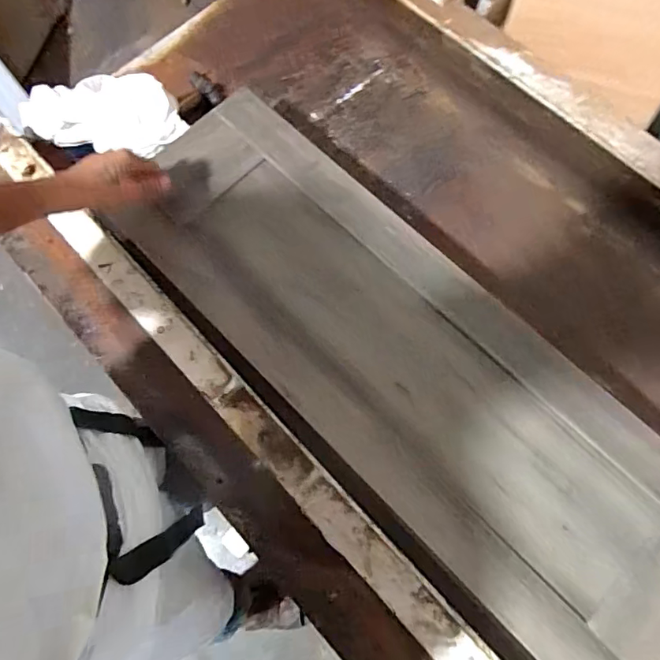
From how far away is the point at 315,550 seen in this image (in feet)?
2.090

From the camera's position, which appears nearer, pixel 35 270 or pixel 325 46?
pixel 35 270

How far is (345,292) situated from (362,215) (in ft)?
0.376

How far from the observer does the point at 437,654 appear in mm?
600

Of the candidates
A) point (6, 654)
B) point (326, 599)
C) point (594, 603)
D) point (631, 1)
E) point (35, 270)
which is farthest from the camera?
point (631, 1)

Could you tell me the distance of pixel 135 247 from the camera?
2.286ft

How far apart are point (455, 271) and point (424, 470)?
0.256 meters

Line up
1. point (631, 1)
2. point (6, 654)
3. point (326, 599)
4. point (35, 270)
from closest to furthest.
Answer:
1. point (6, 654)
2. point (326, 599)
3. point (35, 270)
4. point (631, 1)

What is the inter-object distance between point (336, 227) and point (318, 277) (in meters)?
0.078

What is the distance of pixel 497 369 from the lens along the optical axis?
2.033 feet

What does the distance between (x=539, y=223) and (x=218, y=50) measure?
2.117ft

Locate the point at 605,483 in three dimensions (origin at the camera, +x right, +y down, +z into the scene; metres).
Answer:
(0.309, 0.173, 0.578)

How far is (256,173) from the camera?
0.693 meters

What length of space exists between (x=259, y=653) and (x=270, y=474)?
97.7cm

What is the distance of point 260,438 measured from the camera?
67.1 centimetres

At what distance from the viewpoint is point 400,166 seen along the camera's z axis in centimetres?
81.1

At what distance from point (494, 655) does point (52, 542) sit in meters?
0.488

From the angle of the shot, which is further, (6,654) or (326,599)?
(326,599)

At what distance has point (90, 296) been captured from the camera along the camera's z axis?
741mm

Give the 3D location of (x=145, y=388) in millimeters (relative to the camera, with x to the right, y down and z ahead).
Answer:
(-263, 83, 700)

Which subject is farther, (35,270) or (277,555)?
(35,270)

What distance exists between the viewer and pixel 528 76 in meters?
0.821

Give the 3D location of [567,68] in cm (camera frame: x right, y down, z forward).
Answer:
(44.2, -48.9, 93.4)
